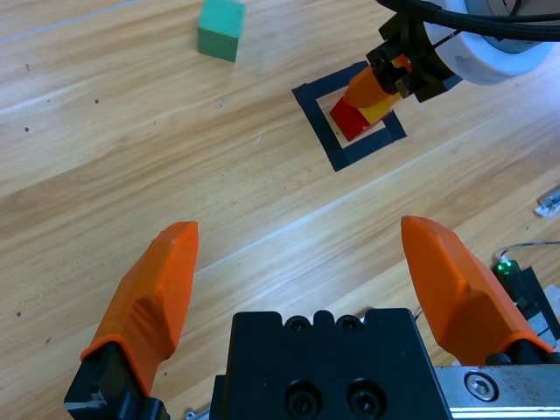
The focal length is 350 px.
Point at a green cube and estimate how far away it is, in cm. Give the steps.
Pixel: (220, 24)
Opposite edges: (198, 24), (239, 32)
Apparent span = √((239 − 198)² + (32 − 24)²) = 42 px
True span ≈ 4.0 cm
Distance from the camera = focal length × true span / apparent span = 350 × 4.0 / 42 = 33.3 cm
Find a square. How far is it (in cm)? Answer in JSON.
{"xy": [341, 157], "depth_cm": 37.8}
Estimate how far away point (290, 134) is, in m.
0.370
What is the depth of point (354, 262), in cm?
36.2
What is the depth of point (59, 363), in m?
0.295
